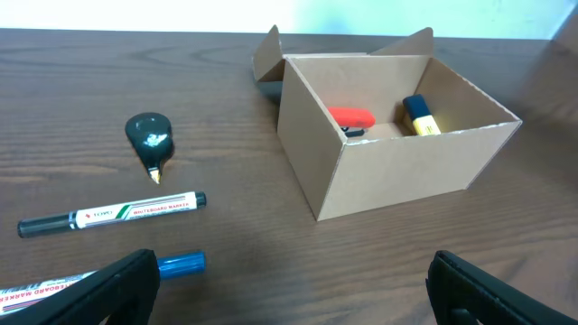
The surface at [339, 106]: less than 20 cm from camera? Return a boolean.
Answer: false
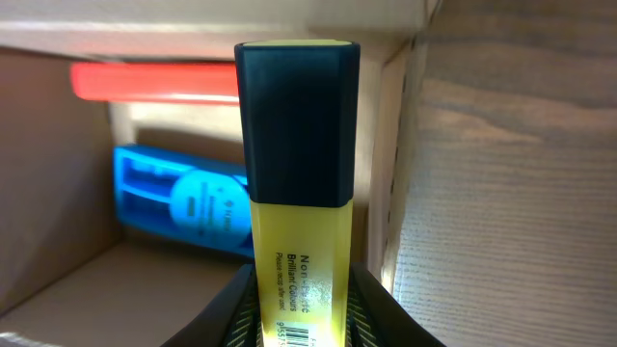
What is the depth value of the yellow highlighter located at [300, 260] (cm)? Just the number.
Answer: 8
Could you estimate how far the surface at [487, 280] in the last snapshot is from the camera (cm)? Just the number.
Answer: 20
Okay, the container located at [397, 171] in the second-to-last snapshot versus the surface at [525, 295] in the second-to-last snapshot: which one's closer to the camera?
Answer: surface at [525, 295] in the second-to-last snapshot
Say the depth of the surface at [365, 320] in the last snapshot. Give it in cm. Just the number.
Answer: 7
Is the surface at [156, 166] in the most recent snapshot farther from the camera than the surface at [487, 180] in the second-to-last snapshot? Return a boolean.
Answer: false
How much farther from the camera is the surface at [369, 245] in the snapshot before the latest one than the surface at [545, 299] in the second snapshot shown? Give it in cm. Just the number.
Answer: 7
